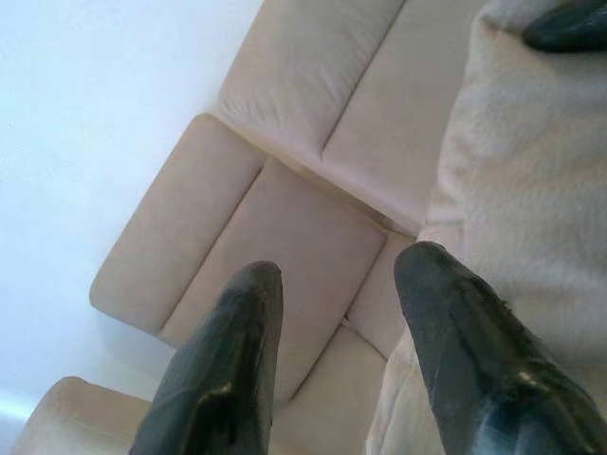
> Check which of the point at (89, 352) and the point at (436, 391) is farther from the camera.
the point at (89, 352)
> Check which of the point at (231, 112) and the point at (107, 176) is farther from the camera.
the point at (107, 176)
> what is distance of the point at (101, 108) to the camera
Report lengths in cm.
86.3 cm
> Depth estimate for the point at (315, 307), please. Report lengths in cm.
93.4 cm
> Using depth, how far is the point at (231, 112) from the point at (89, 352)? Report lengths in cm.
72.0 cm
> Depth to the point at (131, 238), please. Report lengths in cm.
88.2 cm
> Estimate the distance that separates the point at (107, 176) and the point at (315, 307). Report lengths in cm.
58.6 cm
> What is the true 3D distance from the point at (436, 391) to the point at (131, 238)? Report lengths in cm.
91.4 cm
